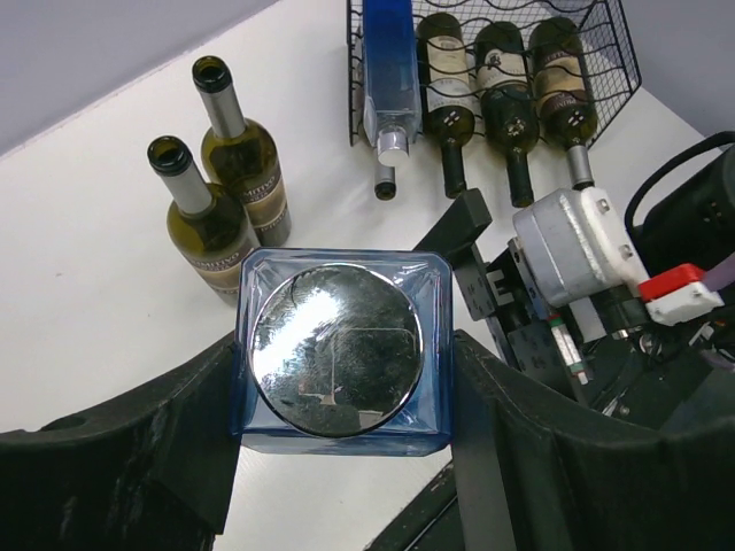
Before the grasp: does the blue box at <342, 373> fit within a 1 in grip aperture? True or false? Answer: False.
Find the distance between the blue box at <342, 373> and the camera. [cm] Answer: About 10.7 cm from the camera.
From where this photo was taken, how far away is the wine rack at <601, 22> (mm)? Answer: The wine rack at <601, 22> sits about 757 mm away.
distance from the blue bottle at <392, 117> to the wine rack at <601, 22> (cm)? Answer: It comes to 52.9 cm.
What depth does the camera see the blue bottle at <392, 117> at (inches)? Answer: Estimated at 19.1 in.
